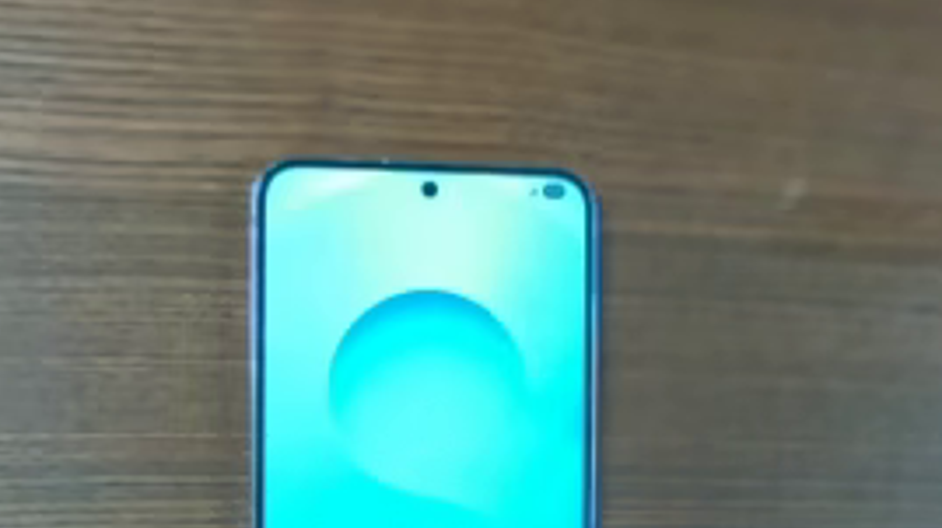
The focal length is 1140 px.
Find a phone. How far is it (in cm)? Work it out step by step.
Position in the image: (425, 302)
Edge pixels: (257, 521), (593, 521)
Apparent size = 593 - 257 = 336 px
True size ≈ 6.9 cm
Distance = focal length * true size / apparent size = 1140 * 6.9 / 336 = 23.4 cm
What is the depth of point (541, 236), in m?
0.235
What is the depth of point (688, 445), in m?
0.251
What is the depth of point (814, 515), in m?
0.257
